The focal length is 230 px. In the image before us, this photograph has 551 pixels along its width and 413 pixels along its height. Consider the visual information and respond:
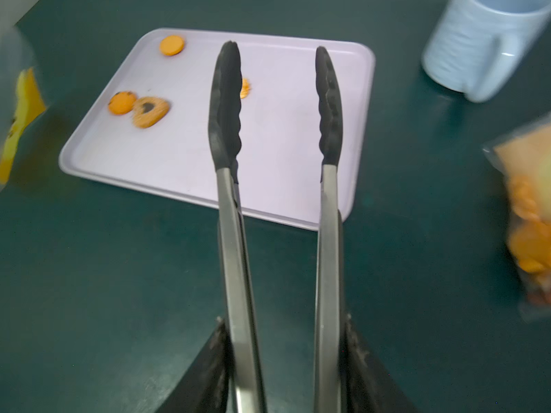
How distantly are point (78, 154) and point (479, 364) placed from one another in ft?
1.644

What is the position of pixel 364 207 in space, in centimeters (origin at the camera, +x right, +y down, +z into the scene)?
(9.7, 0.1, 24.8)

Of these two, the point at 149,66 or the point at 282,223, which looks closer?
the point at 282,223

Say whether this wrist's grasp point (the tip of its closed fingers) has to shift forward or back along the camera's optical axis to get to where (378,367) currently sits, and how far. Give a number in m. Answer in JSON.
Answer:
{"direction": "back", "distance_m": 0.029}

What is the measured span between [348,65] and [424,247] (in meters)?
0.258

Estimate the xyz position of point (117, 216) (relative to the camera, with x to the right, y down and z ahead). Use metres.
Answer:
(-0.189, 0.011, 0.286)

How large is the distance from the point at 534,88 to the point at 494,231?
20.8 cm

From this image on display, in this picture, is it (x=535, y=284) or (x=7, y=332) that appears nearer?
(x=535, y=284)

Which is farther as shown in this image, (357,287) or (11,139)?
(11,139)

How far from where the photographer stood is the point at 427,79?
0.306 metres

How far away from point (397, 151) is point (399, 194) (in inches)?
2.13

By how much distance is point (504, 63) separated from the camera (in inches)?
9.17

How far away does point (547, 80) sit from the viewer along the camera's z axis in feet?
0.923

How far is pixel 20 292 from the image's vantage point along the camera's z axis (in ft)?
0.872

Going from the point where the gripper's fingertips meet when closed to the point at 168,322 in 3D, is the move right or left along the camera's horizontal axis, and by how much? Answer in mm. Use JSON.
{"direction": "left", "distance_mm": 107}

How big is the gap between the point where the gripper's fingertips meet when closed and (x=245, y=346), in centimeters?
2.3

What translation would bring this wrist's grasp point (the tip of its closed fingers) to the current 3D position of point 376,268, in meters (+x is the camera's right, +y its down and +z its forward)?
(0.094, 0.007, 0.126)

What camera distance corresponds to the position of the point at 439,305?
0.668 feet

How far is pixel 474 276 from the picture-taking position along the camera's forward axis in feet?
0.683

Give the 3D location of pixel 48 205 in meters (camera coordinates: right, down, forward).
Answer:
(-0.289, -0.001, 0.306)

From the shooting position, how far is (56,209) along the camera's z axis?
302 mm

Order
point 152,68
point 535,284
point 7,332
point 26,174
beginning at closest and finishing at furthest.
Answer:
point 535,284 < point 7,332 < point 26,174 < point 152,68

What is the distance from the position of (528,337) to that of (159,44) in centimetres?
59.6

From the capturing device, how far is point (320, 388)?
0.075 m

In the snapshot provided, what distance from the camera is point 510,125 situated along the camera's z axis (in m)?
0.263

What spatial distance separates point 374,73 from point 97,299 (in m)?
0.427

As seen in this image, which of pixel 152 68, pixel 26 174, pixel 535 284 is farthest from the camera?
pixel 152 68
